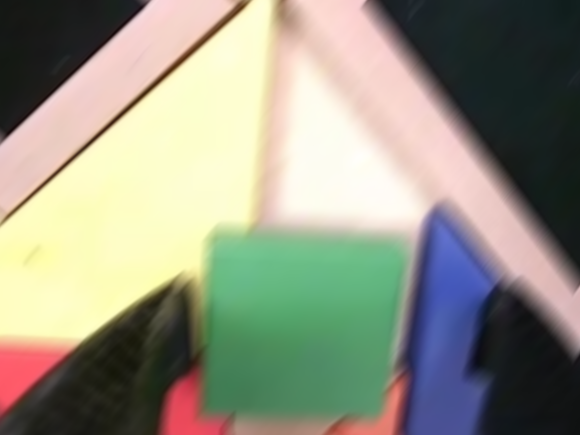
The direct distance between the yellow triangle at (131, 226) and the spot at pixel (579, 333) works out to 9.7cm.
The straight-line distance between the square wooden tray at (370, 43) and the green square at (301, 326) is 5.3cm.
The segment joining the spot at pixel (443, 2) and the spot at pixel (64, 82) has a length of 7.2cm.
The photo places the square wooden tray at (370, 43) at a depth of 11.9cm.
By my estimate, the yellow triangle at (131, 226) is 12.4cm from the camera.
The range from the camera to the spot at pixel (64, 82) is 11.7cm.
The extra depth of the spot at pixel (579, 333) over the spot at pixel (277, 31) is 2.6cm.
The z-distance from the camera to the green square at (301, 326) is 11.7cm.
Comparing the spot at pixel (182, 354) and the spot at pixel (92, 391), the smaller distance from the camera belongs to the spot at pixel (92, 391).
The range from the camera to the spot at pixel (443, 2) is 12.1cm.
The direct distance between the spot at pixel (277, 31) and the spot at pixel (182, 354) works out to 6.1cm.
